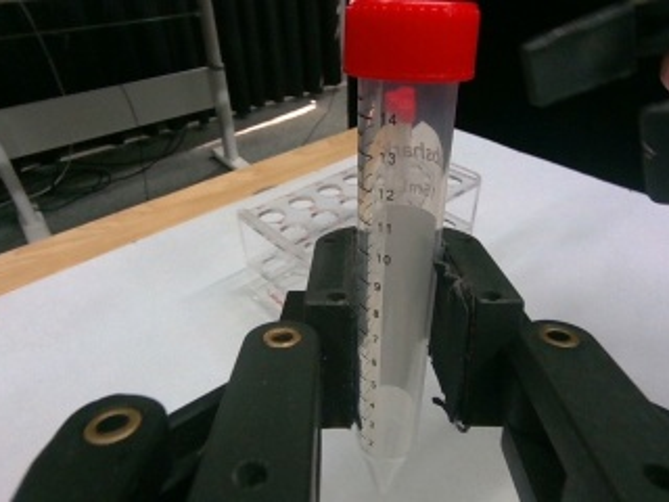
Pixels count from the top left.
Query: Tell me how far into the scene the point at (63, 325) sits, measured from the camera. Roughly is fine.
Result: In camera coordinates, the point at (63, 325) has a depth of 32 cm.
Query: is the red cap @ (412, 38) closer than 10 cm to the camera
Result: Yes.
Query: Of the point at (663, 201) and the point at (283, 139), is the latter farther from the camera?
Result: Yes.
